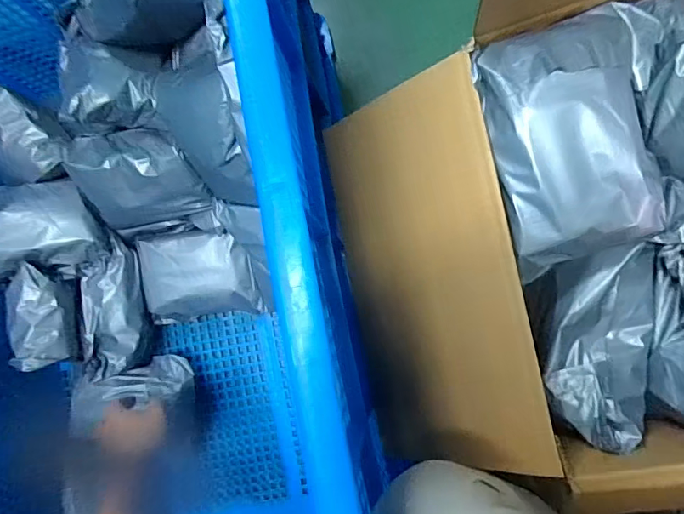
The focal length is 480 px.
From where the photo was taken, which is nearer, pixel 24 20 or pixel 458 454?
pixel 458 454

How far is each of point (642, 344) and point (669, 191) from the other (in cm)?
12.6

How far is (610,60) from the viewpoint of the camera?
1.122 ft

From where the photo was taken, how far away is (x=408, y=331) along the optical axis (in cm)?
44.1

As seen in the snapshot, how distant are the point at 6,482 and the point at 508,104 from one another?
0.727 m

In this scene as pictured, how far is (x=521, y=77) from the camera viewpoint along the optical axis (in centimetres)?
35.4

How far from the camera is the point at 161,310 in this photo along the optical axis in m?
0.699

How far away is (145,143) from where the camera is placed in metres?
0.604

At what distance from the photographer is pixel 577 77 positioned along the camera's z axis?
1.121 feet

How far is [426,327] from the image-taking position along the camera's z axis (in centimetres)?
42.4

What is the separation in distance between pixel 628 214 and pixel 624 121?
0.217ft

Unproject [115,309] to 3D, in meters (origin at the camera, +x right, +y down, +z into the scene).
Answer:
(-0.315, 0.073, 0.668)

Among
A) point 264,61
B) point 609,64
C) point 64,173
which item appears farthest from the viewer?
point 64,173

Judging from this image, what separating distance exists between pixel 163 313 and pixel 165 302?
22 millimetres

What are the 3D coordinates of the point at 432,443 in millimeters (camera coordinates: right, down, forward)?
(80, 166, 429)

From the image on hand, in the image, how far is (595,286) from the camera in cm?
39.5

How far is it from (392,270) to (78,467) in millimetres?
581

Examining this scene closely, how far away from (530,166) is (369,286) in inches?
7.33

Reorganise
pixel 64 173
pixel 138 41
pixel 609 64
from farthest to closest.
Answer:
pixel 64 173, pixel 138 41, pixel 609 64

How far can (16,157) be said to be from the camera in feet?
2.097

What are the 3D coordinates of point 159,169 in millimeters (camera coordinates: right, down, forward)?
(-230, -110, 606)

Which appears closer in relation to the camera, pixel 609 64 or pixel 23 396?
pixel 609 64
